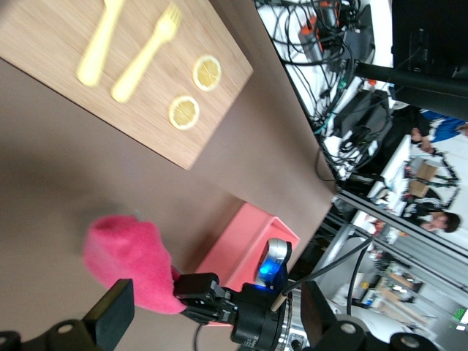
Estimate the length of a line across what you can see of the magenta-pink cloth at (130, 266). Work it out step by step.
Real size ~ 15.3 cm
Edges: (107, 217), (151, 310)
Apparent size = sqrt((151 - 107)**2 + (310 - 217)**2) = 103 px
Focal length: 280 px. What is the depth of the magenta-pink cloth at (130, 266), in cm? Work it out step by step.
Distance from the camera = focal length * real size / apparent size = 280 * 15.3 / 103 = 41.6 cm
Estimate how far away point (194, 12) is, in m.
0.44
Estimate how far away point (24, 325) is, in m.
0.47
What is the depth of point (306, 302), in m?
0.14
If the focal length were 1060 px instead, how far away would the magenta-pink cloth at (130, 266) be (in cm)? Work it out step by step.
Distance from the camera = focal length * real size / apparent size = 1060 * 15.3 / 103 = 157.5 cm
